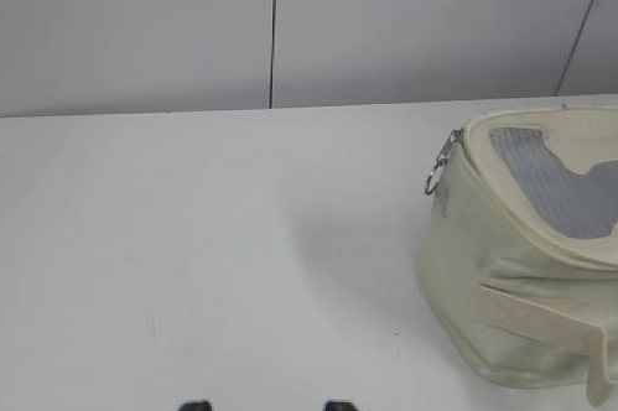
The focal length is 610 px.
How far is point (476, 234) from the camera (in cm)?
41.2
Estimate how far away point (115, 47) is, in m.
0.698
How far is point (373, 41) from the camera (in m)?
0.737
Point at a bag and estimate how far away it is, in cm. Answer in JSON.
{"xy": [531, 285], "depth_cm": 38.5}
